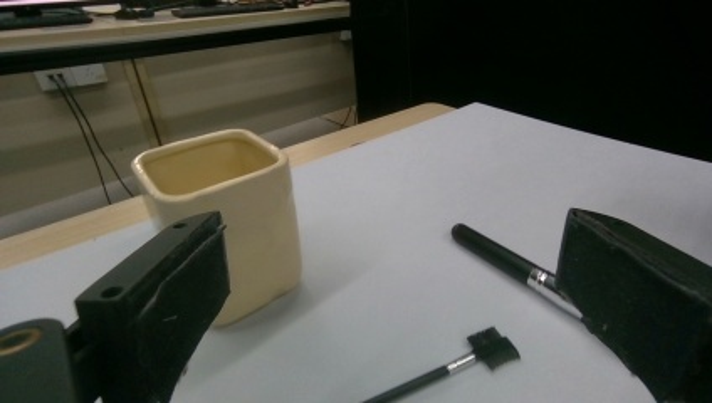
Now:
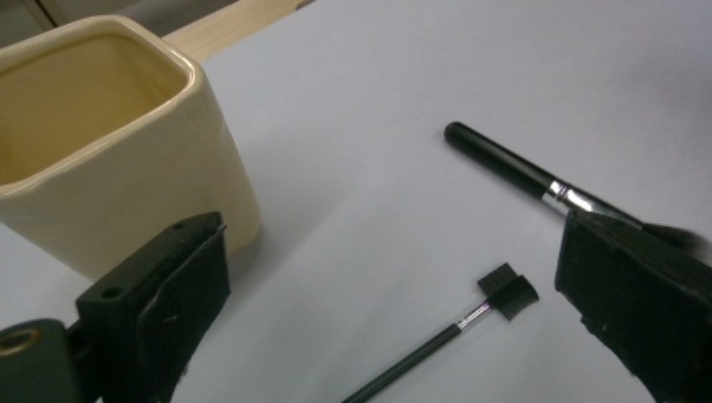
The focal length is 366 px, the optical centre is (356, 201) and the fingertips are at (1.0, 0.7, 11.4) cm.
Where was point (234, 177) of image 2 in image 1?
[289, 230]
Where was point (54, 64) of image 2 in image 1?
[200, 152]
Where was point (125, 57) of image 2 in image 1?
[239, 153]
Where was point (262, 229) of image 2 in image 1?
[301, 283]
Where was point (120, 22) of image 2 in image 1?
[244, 133]
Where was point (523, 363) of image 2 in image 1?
out of view
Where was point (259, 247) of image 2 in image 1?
[296, 297]
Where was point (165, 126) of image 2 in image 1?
[259, 182]
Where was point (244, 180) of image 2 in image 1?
[295, 236]
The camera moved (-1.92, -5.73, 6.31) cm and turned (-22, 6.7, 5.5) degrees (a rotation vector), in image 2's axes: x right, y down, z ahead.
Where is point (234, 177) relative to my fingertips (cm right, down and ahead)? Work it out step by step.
Match in image 1: (289, 230)
Lens distortion: small
With the camera's turn undone = (289, 230) rotated by (22, -6.7, -5.5) degrees = (236, 94)
Disparity in y = 94 - 177 = -83 px
Pixels from centre = 94 - 201 = -107 px
Depth = (focal length * move down - pixels from centre * move ahead) / disparity = (366 * (-5.73) - (-107) * 6.31) / (-83) = (-2097.18 - (-675.17)) / (-83) = -1422.01 / (-83) = 17.1 cm
Right of the camera = (x - centre x) * depth / focal length = (234 - 356) * 17.1 / 366 = -5.7 cm
Down from the camera = (y - centre y) * depth / focal length = (177 - 201) * 17.1 / 366 = -1.1 cm
From the fingertips = (right, down, depth) - fingertips = (-5.7, -1.1, 17.1) - (1.0, 0.7, 11.4) = (-6.7, -1.8, 5.7) cm
Is that point where the fingertips would close? no
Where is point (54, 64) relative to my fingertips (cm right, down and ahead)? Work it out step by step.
Match in image 1: (200, 152)
Lens distortion: small
With the camera's turn undone = (200, 152) rotated by (22, -6.7, -5.5) degrees = (108, 6)
Disparity in y = 6 - 64 = -58 px
Pixels from centre = 6 - 201 = -195 px
Depth = (focal length * move down - pixels from centre * move ahead) / disparity = (366 * (-5.73) - (-195) * 6.31) / (-58) = (-2097.18 - (-1230.45)) / (-58) = -866.73 / (-58) = 14.9 cm
Right of the camera = (x - centre x) * depth / focal length = (54 - 356) * 14.9 / 366 = -12.3 cm
Down from the camera = (y - centre y) * depth / focal length = (64 - 201) * 14.9 / 366 = -5.6 cm
From the fingertips = (right, down, depth) - fingertips = (-12.3, -5.6, 14.9) - (1.0, 0.7, 11.4) = (-13.3, -6.3, 3.5) cm
Is that point where the fingertips would close? no
